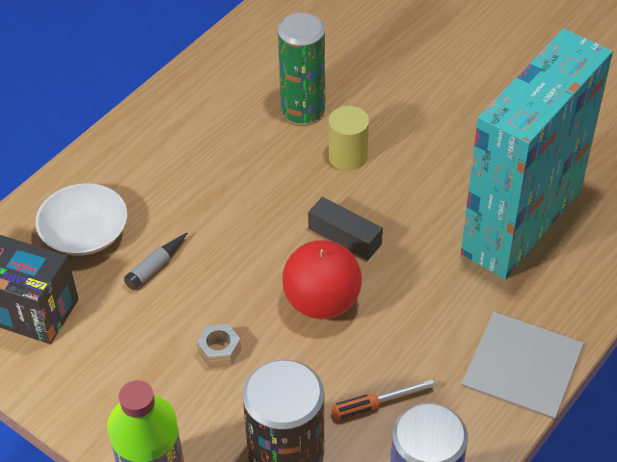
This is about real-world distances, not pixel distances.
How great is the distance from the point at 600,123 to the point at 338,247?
40.2cm

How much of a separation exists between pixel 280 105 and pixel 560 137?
392mm

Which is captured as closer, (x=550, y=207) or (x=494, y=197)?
(x=494, y=197)

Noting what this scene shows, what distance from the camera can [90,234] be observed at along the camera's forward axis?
1429mm

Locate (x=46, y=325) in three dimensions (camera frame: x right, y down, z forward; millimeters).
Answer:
(-266, 96, 1317)

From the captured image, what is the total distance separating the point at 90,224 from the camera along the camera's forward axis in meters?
1.438

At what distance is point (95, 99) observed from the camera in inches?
110.04

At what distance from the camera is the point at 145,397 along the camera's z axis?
1118mm

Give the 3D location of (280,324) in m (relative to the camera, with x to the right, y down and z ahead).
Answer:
(-0.030, 0.098, 1.353)

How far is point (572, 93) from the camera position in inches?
49.76

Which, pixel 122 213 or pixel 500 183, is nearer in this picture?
pixel 500 183

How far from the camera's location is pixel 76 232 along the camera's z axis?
4.694ft

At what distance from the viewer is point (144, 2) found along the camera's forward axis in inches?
117.96

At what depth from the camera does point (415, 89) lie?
1.574 m

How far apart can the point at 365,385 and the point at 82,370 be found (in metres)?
0.289

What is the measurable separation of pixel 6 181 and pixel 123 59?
417 mm
